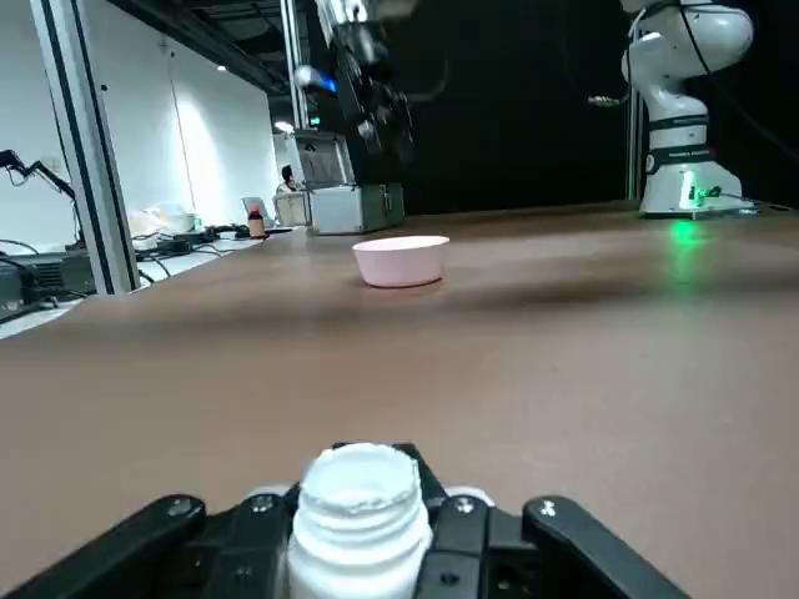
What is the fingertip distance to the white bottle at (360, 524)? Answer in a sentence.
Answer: The fingertips are 59 millimetres from the white bottle at (360, 524).
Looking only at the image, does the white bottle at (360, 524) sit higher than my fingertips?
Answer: No.
